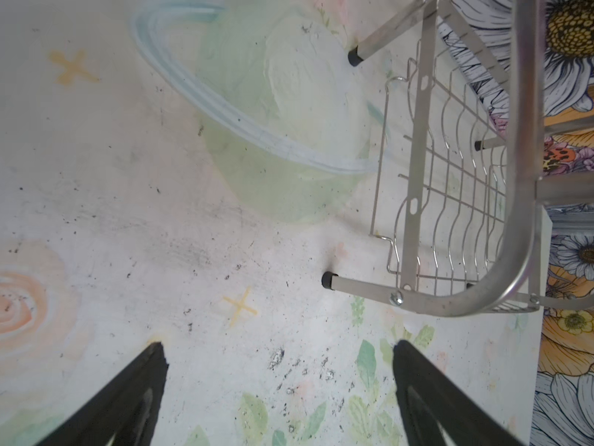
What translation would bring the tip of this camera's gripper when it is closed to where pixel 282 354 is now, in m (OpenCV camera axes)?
(-0.008, 0.061, 0.130)

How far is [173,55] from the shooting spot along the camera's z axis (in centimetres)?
17.1

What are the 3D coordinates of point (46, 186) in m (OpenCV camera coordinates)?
(-0.143, -0.020, 0.134)

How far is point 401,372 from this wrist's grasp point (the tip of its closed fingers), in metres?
0.045

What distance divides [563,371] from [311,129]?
2.871 feet

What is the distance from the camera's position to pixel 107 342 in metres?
0.152

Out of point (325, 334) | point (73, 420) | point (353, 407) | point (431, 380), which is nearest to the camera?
point (73, 420)

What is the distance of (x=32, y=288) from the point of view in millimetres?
131

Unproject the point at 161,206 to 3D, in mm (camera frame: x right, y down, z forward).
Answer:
(-94, -11, 168)

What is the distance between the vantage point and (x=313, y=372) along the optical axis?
0.247 m

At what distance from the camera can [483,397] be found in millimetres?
465

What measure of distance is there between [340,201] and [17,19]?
0.258 m

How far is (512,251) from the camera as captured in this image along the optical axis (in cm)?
13.7

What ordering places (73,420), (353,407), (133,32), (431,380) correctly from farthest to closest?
(353,407) → (133,32) → (431,380) → (73,420)

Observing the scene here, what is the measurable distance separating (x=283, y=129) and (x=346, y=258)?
14.0 cm

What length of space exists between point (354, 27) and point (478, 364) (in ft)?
1.728

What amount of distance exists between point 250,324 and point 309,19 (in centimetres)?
27.4

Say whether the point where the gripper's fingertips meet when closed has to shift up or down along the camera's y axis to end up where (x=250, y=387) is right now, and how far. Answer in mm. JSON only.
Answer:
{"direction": "down", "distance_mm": 79}

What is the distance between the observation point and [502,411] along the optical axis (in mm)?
510

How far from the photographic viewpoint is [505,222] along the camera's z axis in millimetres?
140

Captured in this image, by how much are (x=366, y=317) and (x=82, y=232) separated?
0.270m

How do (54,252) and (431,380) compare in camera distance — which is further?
(54,252)

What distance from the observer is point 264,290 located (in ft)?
0.705

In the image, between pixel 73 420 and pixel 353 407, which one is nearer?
pixel 73 420

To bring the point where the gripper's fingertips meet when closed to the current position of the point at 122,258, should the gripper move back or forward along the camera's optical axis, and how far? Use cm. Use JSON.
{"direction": "forward", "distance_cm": 5.9}

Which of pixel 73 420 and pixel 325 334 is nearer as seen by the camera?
pixel 73 420

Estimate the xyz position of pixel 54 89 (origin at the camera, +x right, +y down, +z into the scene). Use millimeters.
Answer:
(-141, -73, 135)
